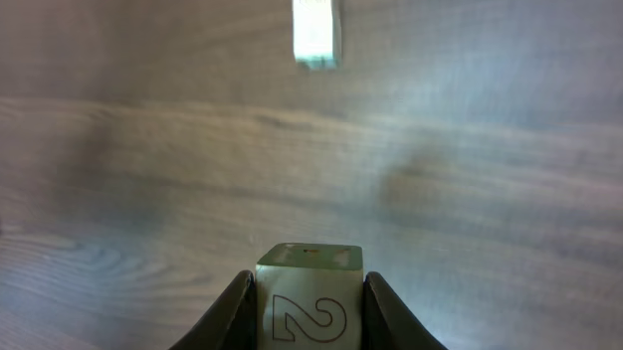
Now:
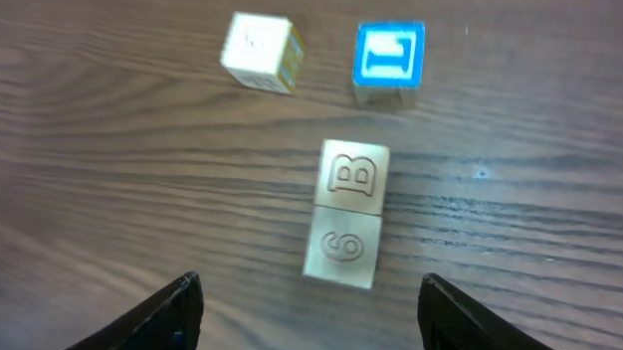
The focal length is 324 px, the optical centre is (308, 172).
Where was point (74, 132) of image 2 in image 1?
[137, 31]
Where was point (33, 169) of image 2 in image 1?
[117, 64]
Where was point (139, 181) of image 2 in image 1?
[188, 50]
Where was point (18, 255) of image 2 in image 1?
[124, 120]
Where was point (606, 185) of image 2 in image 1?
out of view
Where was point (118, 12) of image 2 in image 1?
out of view
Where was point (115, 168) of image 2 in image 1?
[170, 46]
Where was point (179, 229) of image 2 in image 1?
[220, 72]
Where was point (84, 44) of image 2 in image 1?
out of view
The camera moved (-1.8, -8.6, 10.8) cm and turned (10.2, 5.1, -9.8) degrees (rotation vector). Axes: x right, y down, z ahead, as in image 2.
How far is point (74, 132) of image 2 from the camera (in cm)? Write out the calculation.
In image 1: (137, 31)
Lens distortion: small
With the camera's turn undone = (137, 31) rotated by (-10.2, -5.1, 9.8) degrees = (133, 62)
Shift in y = 62 - 132 = -70 px
Pixels from centre = 62 - 172 = -110 px
Depth = (focal length × move down - pixels from centre × move ahead) / shift = (324 × (-8.6) - (-110) × 10.8) / (-70) = (-2786.4 - (-1188)) / (-70) = -1598.4 / (-70) = 22.8 cm
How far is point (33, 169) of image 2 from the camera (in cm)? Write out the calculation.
In image 1: (117, 64)
Lens distortion: small
With the camera's turn undone = (117, 64) rotated by (-10.2, -5.1, 9.8) degrees = (104, 88)
Shift in y = 88 - 169 = -81 px
Pixels from centre = 88 - 172 = -84 px
Depth = (focal length × move down - pixels from centre × move ahead) / shift = (324 × (-8.6) - (-84) × 10.8) / (-81) = (-2786.4 - (-907.2)) / (-81) = -1879.2 / (-81) = 23.2 cm
